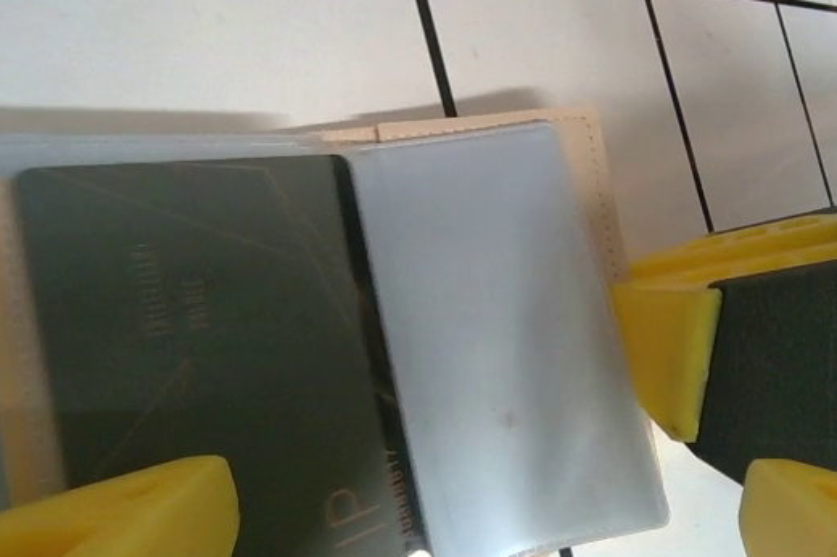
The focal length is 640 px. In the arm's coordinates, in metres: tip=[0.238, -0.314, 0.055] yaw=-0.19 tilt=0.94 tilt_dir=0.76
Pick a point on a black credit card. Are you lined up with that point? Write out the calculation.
Black credit card: pixel (193, 382)
Where the gripper would land, going straight down: (385, 475)
Error right in the image ≈ -0.036 m
Error up in the image ≈ 0.016 m
Image right, in the arm's axes = (cos(yaw), sin(yaw)) = (cos(-0.19), sin(-0.19)) = (0.982, -0.189)
Image up, in the arm's axes = (-sin(yaw), cos(yaw)) = (0.189, 0.982)
Move = error right × image right + error up × image up = -0.036 × (0.982, -0.189) + 0.016 × (0.189, 0.982) = (-0.032, 0.023) m
New position = tip + move = (0.238, -0.314) + (-0.032, 0.023) = (0.206, -0.291) m
Length of the move = √((-0.032)² + 0.023²) = 0.039 m
Lined up (within 0.02 m)? 0.039 ≥ 0.02, so no
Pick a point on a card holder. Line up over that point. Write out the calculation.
Card holder: pixel (499, 350)
Where the gripper would land, going straight down: (385, 475)
Error right in the image ≈ 0.026 m
Error up in the image ≈ 0.024 m
Image right, in the arm's axes = (cos(yaw), sin(yaw)) = (cos(-0.19), sin(-0.19)) = (0.982, -0.189)
Image up, in the arm's axes = (-sin(yaw), cos(yaw)) = (0.189, 0.982)
Move = error right × image right + error up × image up = 0.026 × (0.982, -0.189) + 0.024 × (0.189, 0.982) = (0.030, 0.019) m
New position = tip + move = (0.238, -0.314) + (0.030, 0.019) = (0.268, -0.295) m
Length of the move = √(0.030² + 0.019²) = 0.036 m
Lined up before moving (within 0.02 m)? 0.036 ≥ 0.02, so no
